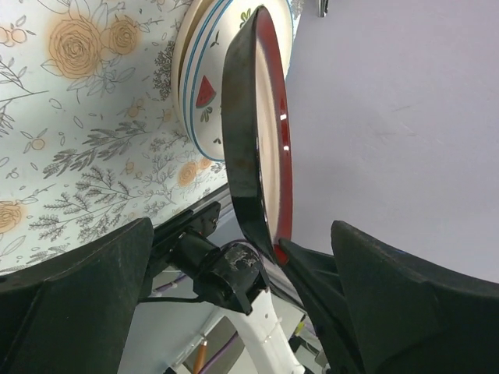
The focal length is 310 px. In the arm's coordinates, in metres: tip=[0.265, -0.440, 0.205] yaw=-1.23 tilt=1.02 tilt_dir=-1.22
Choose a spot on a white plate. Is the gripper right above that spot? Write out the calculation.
White plate: pixel (221, 25)
Going straight down, the gripper lands at: (24, 111)
Offset right in the image: about 0.181 m
Offset up in the image: about 0.006 m
Image right, in the arm's axes = (cos(yaw), sin(yaw)) = (cos(-1.23), sin(-1.23)) = (0.334, -0.942)
Image up, in the arm's axes = (-sin(yaw), cos(yaw)) = (0.942, 0.334)
Move = offset right * image right + offset up * image up = 0.181 * (0.334, -0.942) + 0.006 * (0.942, 0.334) = (0.066, -0.168) m
New position = tip + move = (0.265, -0.440) + (0.066, -0.168) = (0.331, -0.608) m
Length of the move = sqrt(0.066^2 + (-0.168)^2) = 0.180 m
Lined up (within 0.02 m)? 0.180 >= 0.02, so no
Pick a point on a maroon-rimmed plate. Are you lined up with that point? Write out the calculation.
Maroon-rimmed plate: pixel (266, 109)
Going straight down, the gripper lands at: (24, 111)
Offset right in the image: about 0.154 m
Offset up in the image: about -0.049 m
Image right, in the arm's axes = (cos(yaw), sin(yaw)) = (cos(-1.23), sin(-1.23)) = (0.334, -0.942)
Image up, in the arm's axes = (-sin(yaw), cos(yaw)) = (0.942, 0.334)
Move = offset right * image right + offset up * image up = 0.154 * (0.334, -0.942) + (-0.049) * (0.942, 0.334) = (0.005, -0.161) m
New position = tip + move = (0.265, -0.440) + (0.005, -0.161) = (0.270, -0.601) m
Length of the move = sqrt(0.005^2 + (-0.161)^2) = 0.161 m
Lined up (within 0.02 m)? 0.161 >= 0.02, so no
